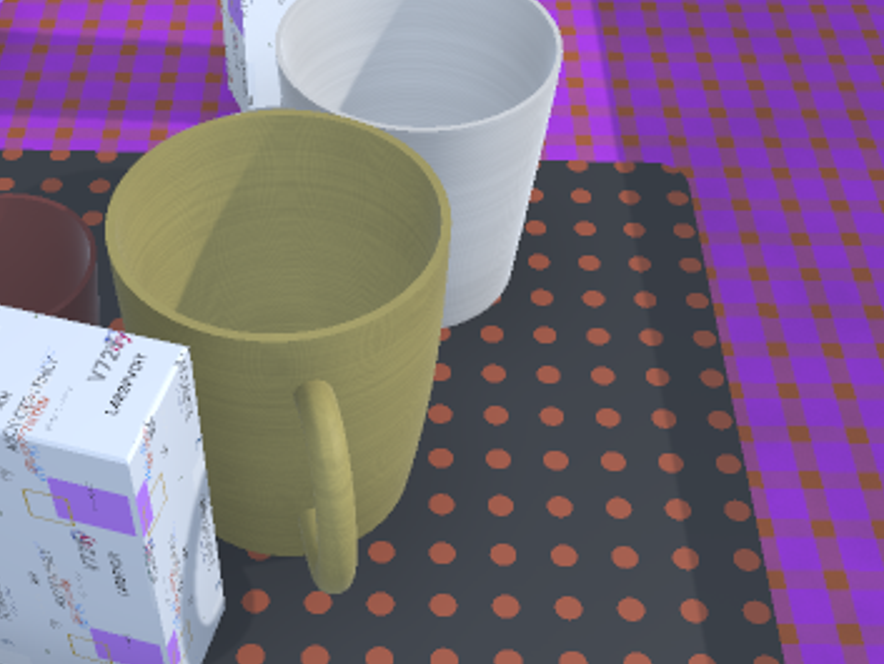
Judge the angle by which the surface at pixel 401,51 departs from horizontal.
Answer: approximately 85 deg
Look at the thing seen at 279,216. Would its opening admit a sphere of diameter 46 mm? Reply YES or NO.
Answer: YES
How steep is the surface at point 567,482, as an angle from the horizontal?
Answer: approximately 0 deg
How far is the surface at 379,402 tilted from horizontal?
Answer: approximately 87 deg
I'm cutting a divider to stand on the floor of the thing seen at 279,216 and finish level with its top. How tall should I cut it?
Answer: approximately 98 mm
